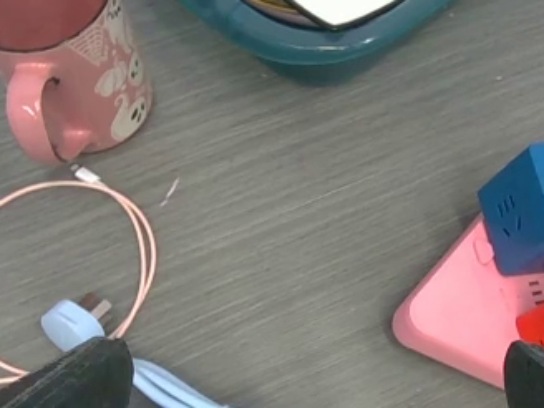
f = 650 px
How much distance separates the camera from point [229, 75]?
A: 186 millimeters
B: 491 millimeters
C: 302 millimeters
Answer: B
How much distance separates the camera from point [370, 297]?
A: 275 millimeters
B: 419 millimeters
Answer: B
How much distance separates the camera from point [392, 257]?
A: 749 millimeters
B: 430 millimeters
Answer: B
